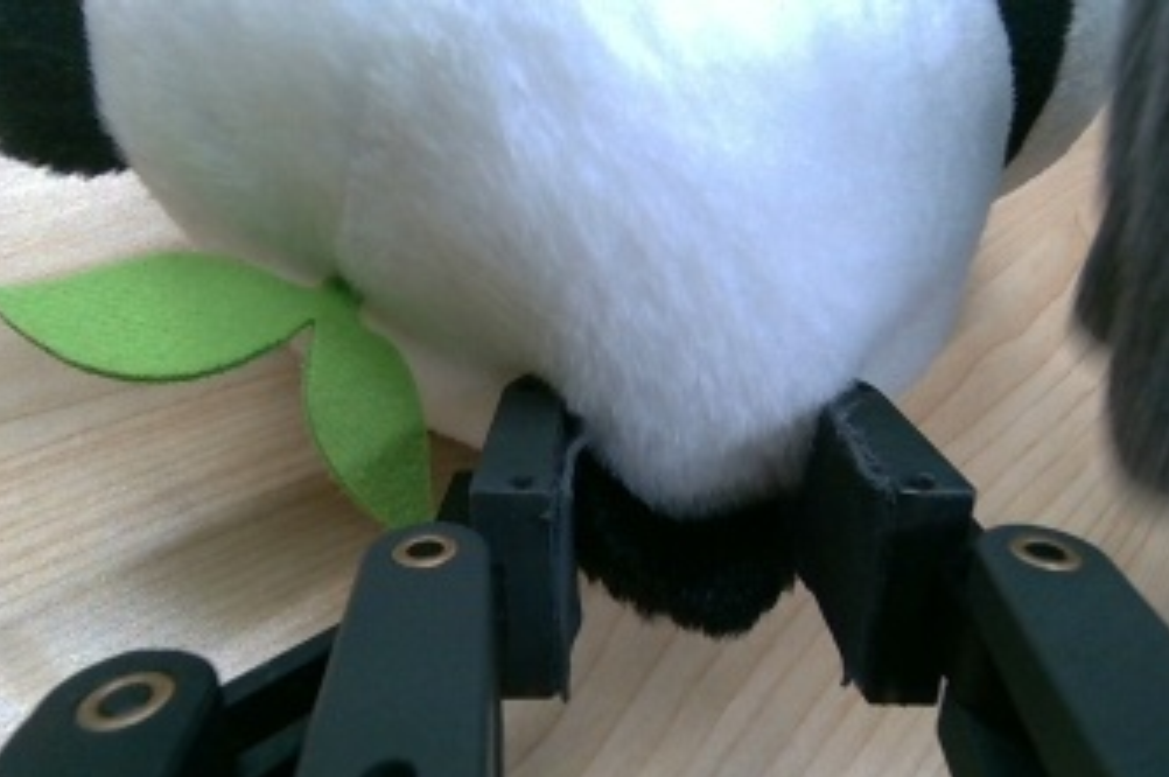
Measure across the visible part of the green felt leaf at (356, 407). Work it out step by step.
Real size ≈ 1.5 cm
Edge pixels: (309, 420), (414, 393)
Size in the image = √((414 - 309)² + (420 - 393)²) = 108 px
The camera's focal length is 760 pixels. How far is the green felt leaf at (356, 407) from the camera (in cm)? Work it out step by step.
Distance from the camera = focal length · real size / size in the image = 760 · 1.5 / 108 = 10.6 cm
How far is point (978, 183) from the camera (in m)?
0.109
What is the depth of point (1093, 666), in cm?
5.6
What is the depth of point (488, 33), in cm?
8.5
